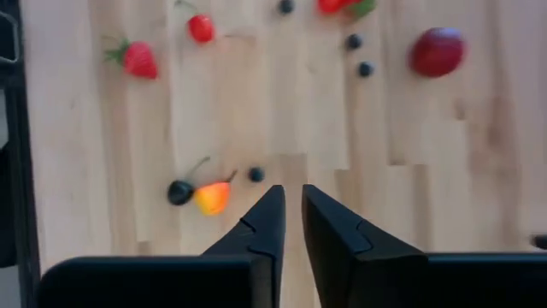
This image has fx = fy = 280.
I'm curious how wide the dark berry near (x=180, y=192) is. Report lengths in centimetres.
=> Somewhere near 2.4 cm.
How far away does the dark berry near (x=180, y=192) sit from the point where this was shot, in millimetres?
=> Its depth is about 264 mm.
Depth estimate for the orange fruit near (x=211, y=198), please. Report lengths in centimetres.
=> That's 25.9 cm.
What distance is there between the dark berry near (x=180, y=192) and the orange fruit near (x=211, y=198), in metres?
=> 0.031 m
